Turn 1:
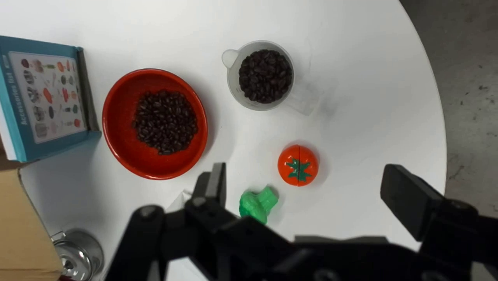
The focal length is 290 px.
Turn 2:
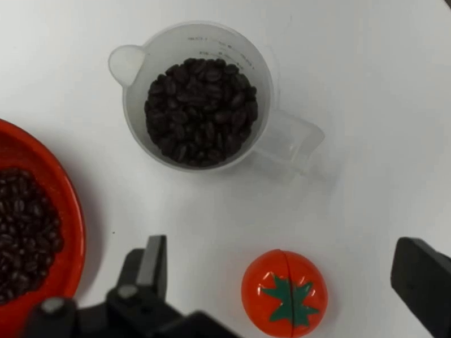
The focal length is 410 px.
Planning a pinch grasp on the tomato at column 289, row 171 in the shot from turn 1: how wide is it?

5.8 cm

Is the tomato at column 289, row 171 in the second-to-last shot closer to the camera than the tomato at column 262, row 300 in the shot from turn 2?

Nope

